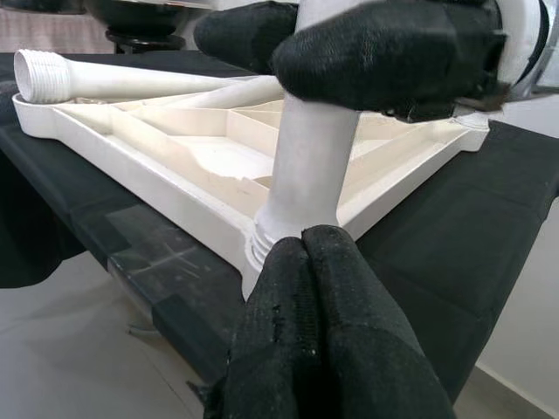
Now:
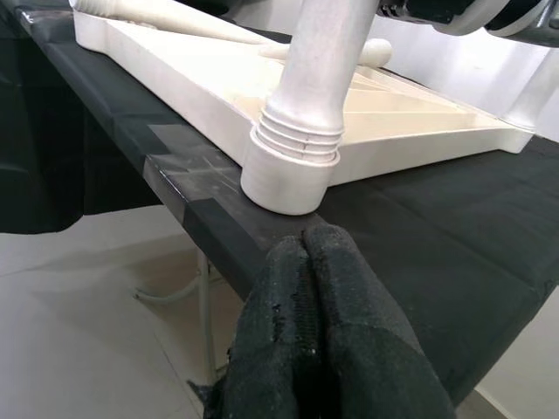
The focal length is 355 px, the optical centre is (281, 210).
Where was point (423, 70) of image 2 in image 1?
hidden
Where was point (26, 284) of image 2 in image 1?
[16, 339]
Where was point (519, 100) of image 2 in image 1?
hidden
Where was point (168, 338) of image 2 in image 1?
[168, 366]
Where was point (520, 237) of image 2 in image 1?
[469, 261]
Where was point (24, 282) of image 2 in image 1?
[14, 337]
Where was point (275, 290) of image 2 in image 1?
on the gripper
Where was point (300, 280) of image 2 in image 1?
on the gripper
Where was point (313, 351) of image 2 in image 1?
on the gripper
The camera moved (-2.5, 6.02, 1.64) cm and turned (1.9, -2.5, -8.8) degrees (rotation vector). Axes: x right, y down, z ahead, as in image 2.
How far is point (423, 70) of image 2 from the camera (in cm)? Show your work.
Match in image 1: hidden, so can't triangulate
Estimated depth ≈ 83.3 cm
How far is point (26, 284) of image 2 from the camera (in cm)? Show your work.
Match in image 1: (16, 339)
Lens distortion: small
Without the rotation = (16, 339) rotated by (-1.9, 2.5, 8.8) degrees = (20, 308)
Disparity in y = 308 - 284 = 24 px
Pixels from centre = 308 - 210 = 98 px
Depth = (focal length × move down - pixels from centre × move ahead) / disparity = (355 × 6.02 - 98 × 1.64) / 24 = (2137.1 - 160.72) / 24 = 1976.38 / 24 = 82.3 cm
